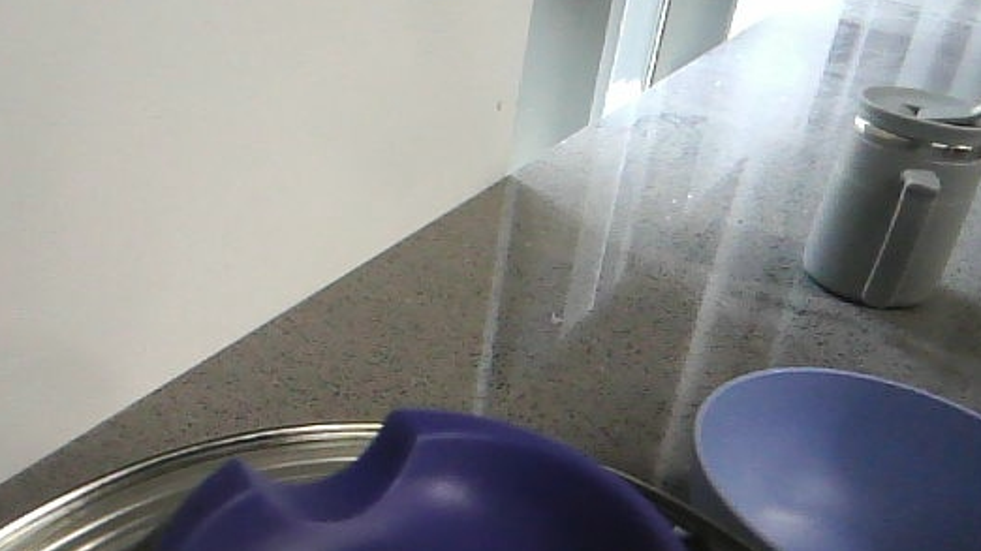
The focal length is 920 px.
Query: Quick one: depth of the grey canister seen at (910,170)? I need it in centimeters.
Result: roughly 56.5 centimeters
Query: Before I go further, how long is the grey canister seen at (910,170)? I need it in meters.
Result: roughly 0.139 meters
